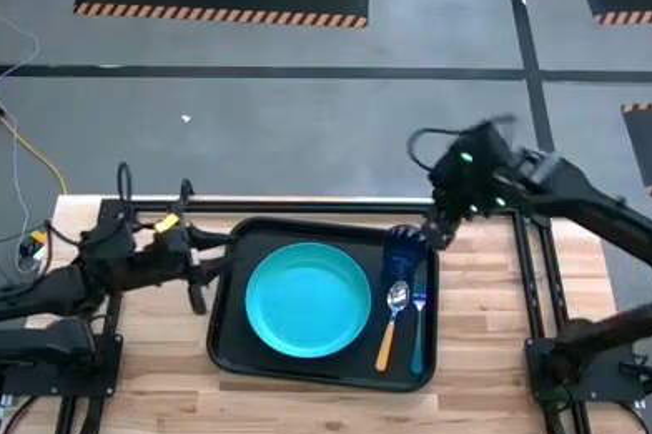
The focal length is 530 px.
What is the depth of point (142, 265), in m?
0.81
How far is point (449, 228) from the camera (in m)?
0.84
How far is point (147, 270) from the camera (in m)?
0.81
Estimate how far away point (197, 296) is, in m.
0.79
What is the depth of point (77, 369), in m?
0.94
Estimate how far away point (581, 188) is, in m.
0.69
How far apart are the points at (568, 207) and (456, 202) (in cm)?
18.2
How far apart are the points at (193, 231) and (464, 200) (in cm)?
42.5
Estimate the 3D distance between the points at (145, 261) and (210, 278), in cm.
10.5
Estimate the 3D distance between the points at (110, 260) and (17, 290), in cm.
14.7
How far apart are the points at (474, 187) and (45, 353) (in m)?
0.74
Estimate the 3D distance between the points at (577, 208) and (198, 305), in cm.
54.1
